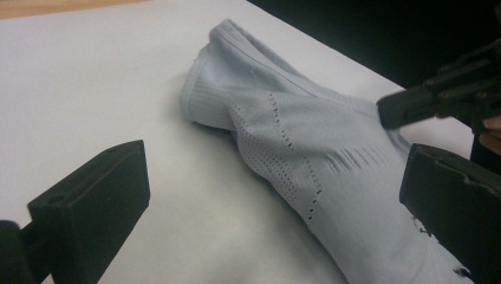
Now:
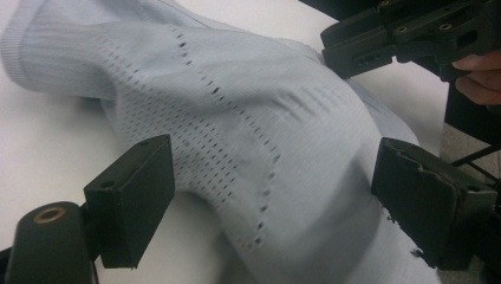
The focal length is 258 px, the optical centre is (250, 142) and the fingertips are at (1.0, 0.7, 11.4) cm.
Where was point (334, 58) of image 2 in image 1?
[389, 112]
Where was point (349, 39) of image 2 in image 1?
[401, 100]
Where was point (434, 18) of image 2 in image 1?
[471, 89]
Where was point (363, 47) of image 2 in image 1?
[413, 105]
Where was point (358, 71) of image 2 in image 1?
[408, 121]
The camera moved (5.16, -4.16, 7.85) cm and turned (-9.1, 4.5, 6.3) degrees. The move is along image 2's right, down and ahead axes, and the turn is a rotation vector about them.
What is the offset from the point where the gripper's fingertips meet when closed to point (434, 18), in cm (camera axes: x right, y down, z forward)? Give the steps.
Match in image 1: (471, 89)
Lens distortion: small
Corrected for the turn = (471, 89) rotated by (9.1, -4.5, -6.3) degrees = (439, 26)
Parallax in y = 26 − 18 = 8 px, too small to triangulate
Depth ≈ 14.9 cm
Right of the camera ≈ 10.8 cm
Down from the camera ≈ -7.3 cm
From the fingertips = (right, down, depth) − fingertips = (10.8, -7.3, 14.9) − (1.0, 0.7, 11.4) = (9.8, -8.0, 3.5) cm
Between the fingers? no
